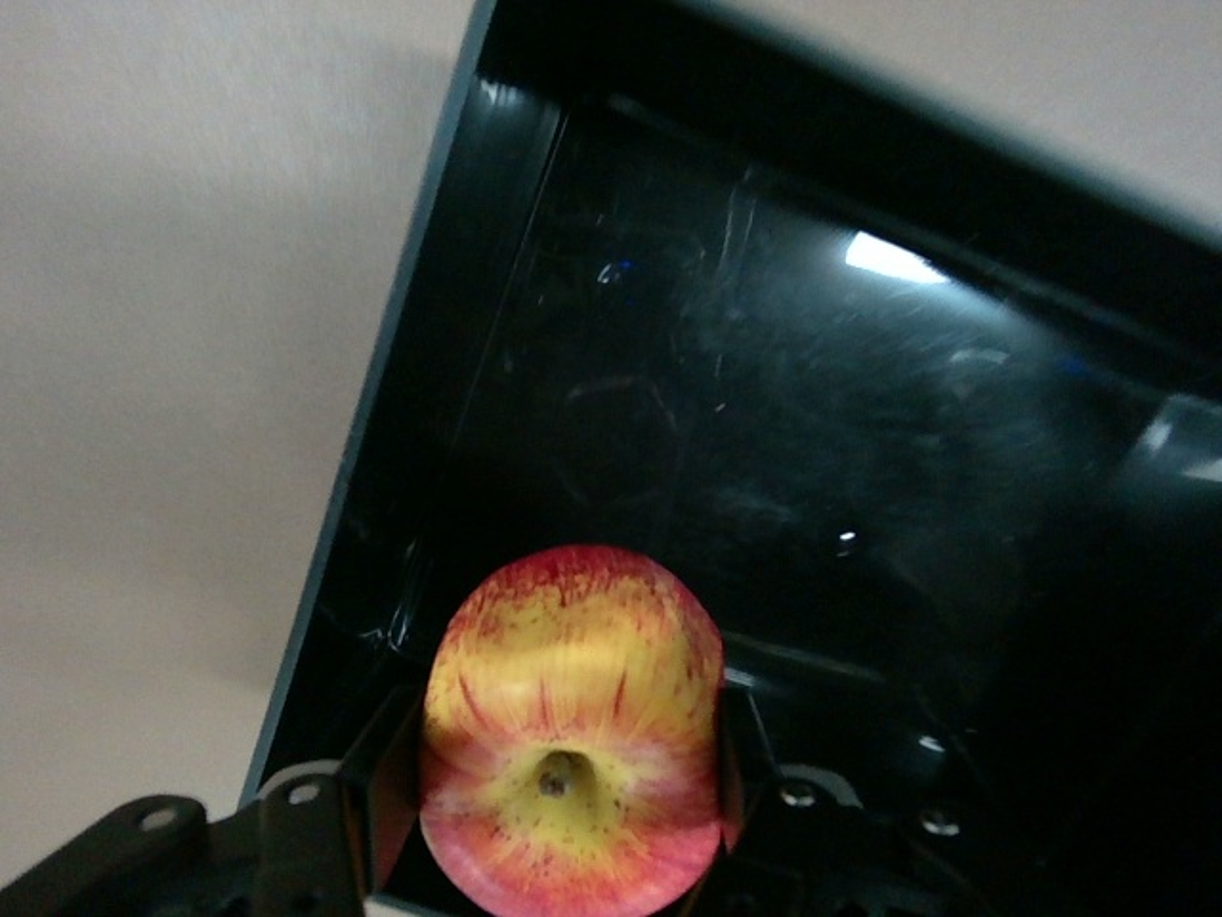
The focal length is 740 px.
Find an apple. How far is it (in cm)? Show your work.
Position in the image: (575, 682)
Edge pixels: (422, 730), (716, 730)
Span in pixels = 716 - 422 = 294 px
Real span ~ 5.7 cm
Distance from the camera = focal length * real span / span in pixels = 740 * 5.7 / 294 = 14.3 cm
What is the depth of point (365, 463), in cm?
17.7
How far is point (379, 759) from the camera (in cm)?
12.6
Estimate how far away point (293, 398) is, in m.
0.27
